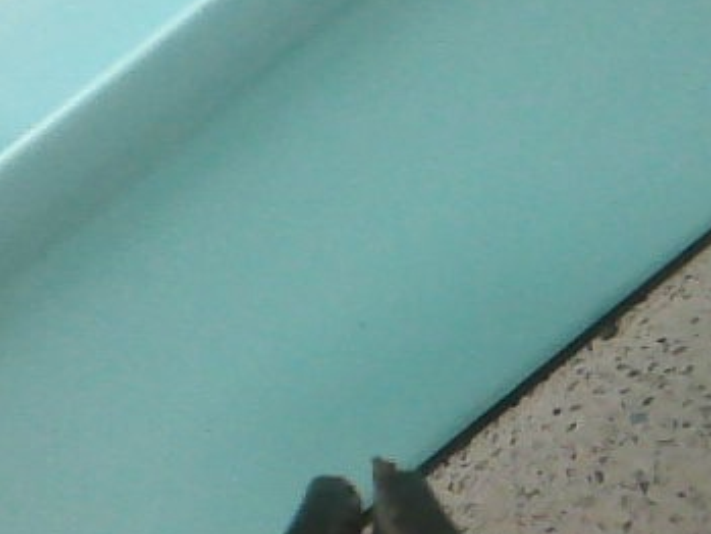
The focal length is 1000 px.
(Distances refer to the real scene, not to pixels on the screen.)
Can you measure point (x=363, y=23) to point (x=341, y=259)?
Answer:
1.6 in
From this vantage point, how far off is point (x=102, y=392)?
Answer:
6.7 in
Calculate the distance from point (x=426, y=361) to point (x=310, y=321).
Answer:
1.1 in
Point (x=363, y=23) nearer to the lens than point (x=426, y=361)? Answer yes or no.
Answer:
yes
